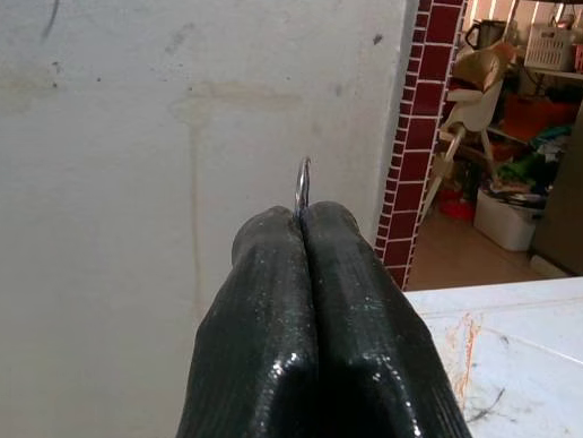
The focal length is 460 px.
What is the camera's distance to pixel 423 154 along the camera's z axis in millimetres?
685

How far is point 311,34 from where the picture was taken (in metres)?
0.587

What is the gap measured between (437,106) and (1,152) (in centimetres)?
58.8

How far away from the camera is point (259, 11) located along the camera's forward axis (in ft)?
1.831

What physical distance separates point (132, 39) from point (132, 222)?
246 mm

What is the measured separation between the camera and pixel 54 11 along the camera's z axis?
19.41 inches

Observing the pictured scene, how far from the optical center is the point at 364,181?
70.0 centimetres

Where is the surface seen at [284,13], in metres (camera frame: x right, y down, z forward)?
(-0.010, -0.260, 0.567)

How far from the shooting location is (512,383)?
11.14 inches

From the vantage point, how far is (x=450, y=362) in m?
0.293

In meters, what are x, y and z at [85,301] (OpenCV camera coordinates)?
(-0.306, 0.122, 0.659)

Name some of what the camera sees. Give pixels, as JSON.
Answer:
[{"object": "thin key ring", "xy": [302, 185]}]

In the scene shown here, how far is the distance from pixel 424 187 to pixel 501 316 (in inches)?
15.38

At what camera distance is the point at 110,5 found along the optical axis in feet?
1.663

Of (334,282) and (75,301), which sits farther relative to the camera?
(75,301)

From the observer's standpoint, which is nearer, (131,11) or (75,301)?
(131,11)

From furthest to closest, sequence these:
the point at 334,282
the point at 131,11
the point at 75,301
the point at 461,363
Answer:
the point at 75,301 → the point at 131,11 → the point at 461,363 → the point at 334,282
